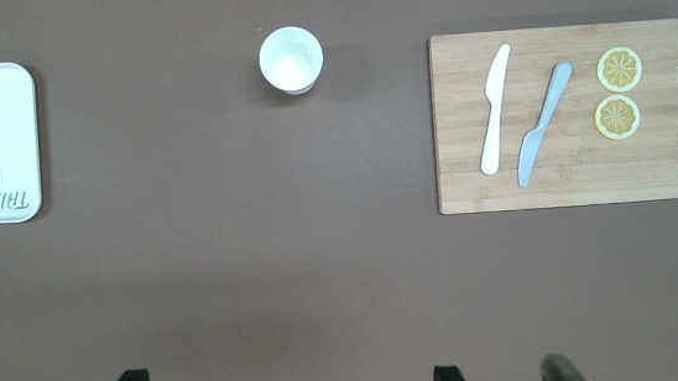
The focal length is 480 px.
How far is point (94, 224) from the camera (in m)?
0.666
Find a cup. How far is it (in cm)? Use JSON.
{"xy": [291, 52], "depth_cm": 62.5}
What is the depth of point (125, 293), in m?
0.668
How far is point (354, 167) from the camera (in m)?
0.656
